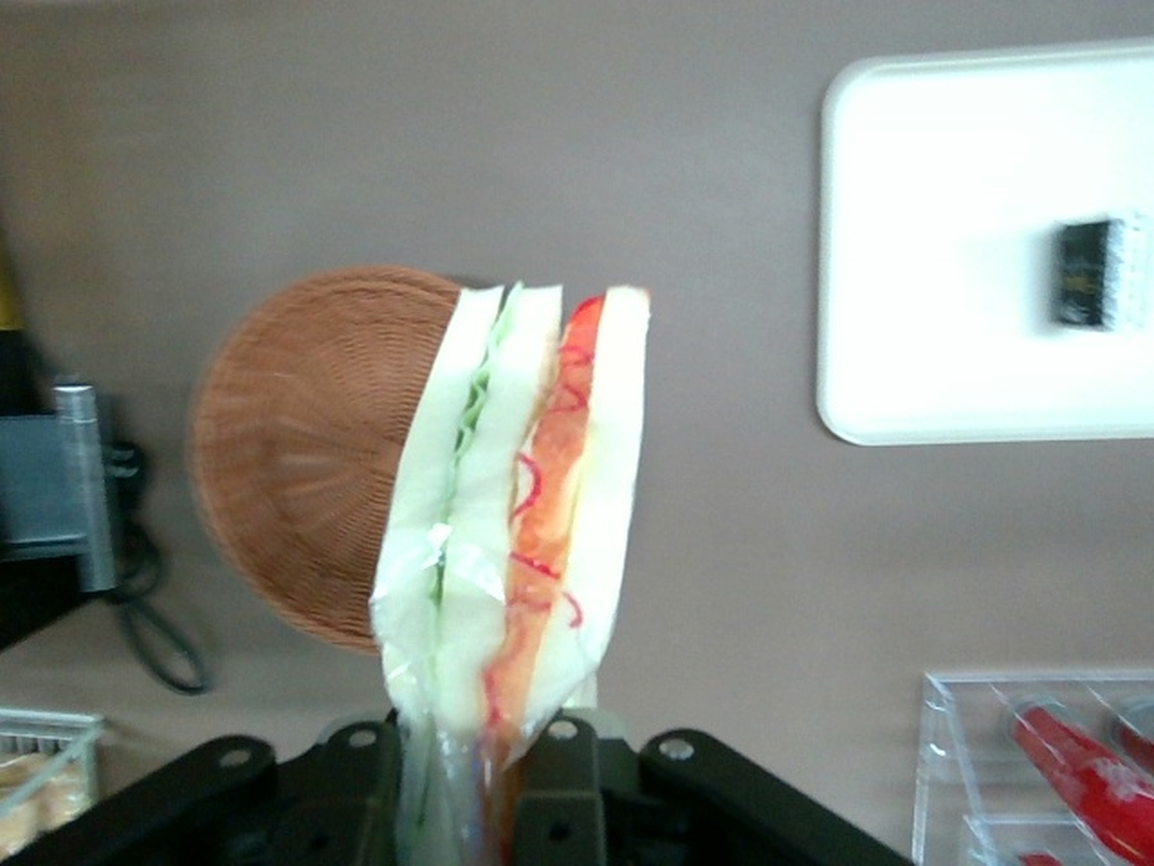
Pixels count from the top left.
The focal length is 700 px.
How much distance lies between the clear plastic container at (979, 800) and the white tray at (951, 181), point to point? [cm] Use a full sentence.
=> Between the clear plastic container at (979, 800) and the white tray at (951, 181), the distance is 50.2 cm.
